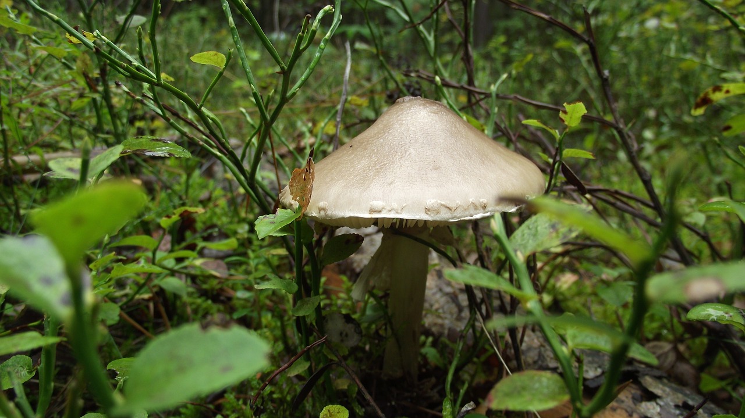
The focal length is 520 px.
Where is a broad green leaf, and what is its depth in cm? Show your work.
Location: (192, 365)
Endpoints: (124, 390), (263, 341)
Apparent size = sqrt((263 - 124)^2 + (390 - 341)^2) = 147 px
True size ≈ 2.3 cm
Depth = focal length * true size / apparent size = 520 * 2.3 / 147 = 8.1 cm
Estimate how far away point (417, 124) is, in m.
0.191
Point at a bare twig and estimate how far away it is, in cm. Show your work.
Location: (284, 368)
Endpoints: (250, 402), (325, 335)
Apparent size = sqrt((325 - 250)^2 + (402 - 335)^2) = 101 px
True size ≈ 3.3 cm
Depth = focal length * true size / apparent size = 520 * 3.3 / 101 = 17.0 cm
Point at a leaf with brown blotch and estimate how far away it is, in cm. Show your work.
Location: (302, 184)
Endpoints: (301, 215), (311, 152)
Apparent size = sqrt((311 - 301)^2 + (215 - 152)^2) = 64 px
True size ≈ 2.0 cm
Depth = focal length * true size / apparent size = 520 * 2.0 / 64 = 16.2 cm
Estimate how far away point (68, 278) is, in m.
0.076
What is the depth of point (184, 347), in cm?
8.1
